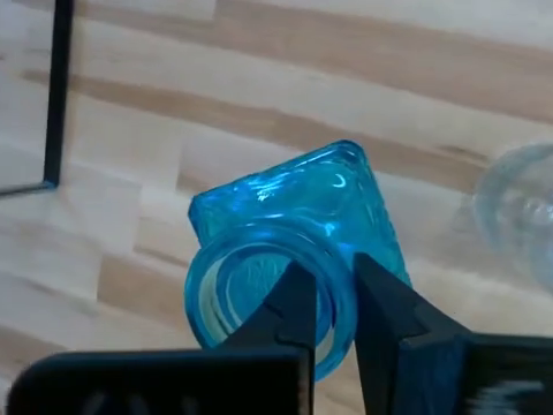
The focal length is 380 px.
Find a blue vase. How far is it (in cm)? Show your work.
Position in the image: (300, 212)
Edges: (187, 313), (394, 235)
Size in pixels = √((394 - 187)² + (313 - 235)²) = 221 px
Actual size ≈ 6.6 cm
Distance from the camera = focal length · actual size / size in pixels = 380 · 6.6 / 221 = 11.3 cm
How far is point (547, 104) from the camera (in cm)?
19.0
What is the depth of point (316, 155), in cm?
12.0
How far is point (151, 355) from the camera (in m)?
0.035
